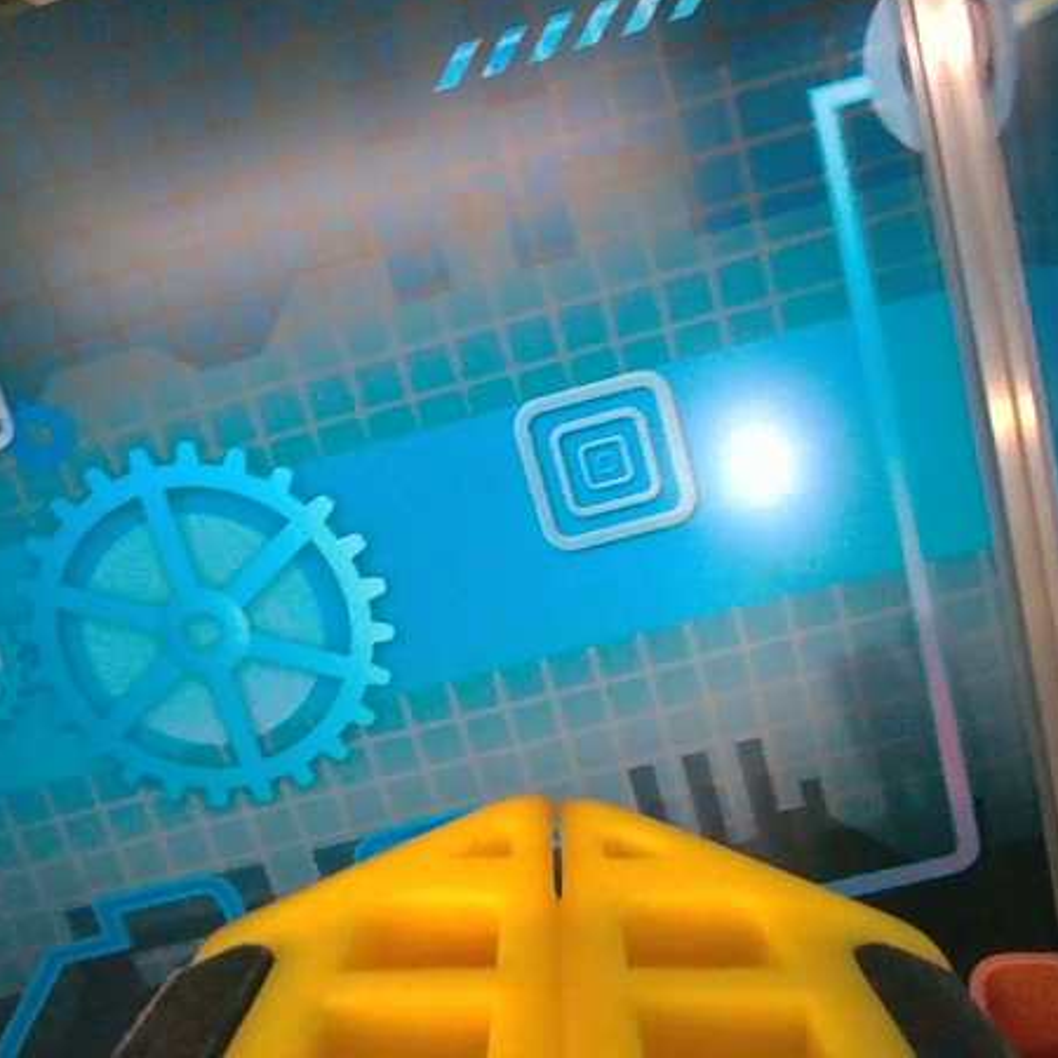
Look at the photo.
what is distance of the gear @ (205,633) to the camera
The depth is 69.7 cm.
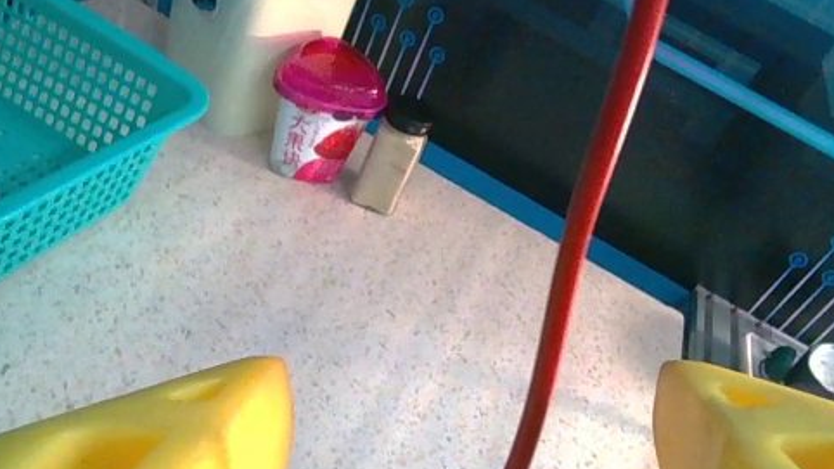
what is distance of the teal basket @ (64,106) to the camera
The depth is 51.6 cm.
